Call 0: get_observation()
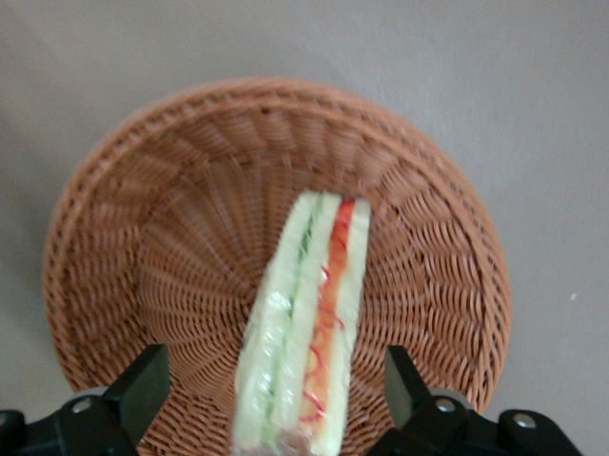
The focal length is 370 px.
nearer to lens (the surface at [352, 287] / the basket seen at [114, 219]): the surface at [352, 287]
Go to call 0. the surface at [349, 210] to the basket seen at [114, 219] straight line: 15.6 centimetres
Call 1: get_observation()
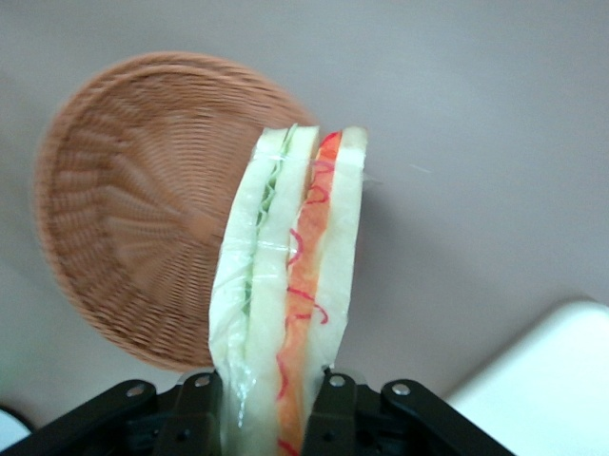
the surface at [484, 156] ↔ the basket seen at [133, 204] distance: 33.0 centimetres
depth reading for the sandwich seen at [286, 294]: 12.5 centimetres
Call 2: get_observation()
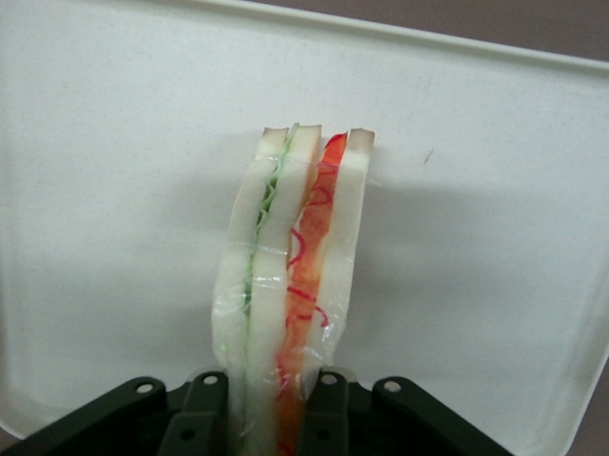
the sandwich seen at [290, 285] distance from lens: 13.1 centimetres
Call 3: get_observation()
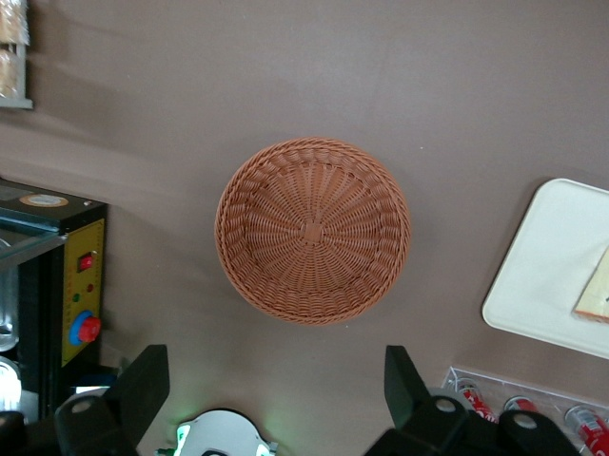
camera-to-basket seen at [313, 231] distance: 59.5 centimetres
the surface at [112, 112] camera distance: 57.2 centimetres
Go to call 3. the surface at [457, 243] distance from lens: 60.1 centimetres
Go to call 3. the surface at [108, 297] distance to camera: 66.7 centimetres
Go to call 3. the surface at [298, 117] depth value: 55.7 centimetres
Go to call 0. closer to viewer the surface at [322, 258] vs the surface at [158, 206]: the surface at [322, 258]
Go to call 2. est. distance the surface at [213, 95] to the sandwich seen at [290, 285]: 11.7 centimetres
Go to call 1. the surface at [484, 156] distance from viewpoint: 31.6 centimetres
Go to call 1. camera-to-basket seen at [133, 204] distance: 36.4 centimetres
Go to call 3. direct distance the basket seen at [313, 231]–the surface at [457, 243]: 23.5 centimetres
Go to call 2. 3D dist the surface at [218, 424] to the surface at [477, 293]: 18.1 centimetres
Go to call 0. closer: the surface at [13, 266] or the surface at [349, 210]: the surface at [349, 210]
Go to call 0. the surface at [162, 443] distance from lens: 27.1 centimetres
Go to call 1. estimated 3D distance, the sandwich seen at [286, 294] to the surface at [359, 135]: 8.0 centimetres
